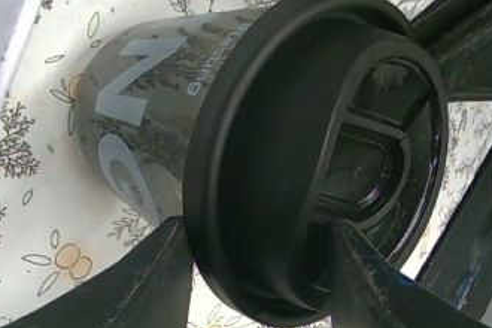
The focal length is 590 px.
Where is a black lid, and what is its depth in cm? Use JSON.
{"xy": [322, 124], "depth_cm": 12.1}
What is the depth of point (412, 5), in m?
0.325
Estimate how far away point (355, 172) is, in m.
0.147
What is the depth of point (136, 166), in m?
0.165
